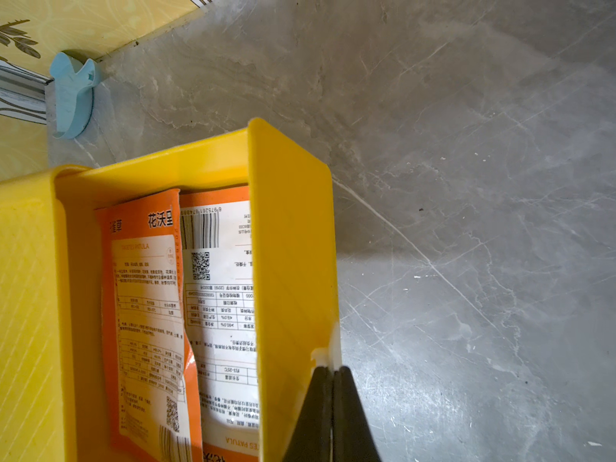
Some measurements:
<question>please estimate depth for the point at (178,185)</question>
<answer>Around 15.1 cm</answer>
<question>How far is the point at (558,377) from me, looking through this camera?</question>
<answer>Around 21.2 cm</answer>
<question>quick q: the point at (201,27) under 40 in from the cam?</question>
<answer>Yep</answer>
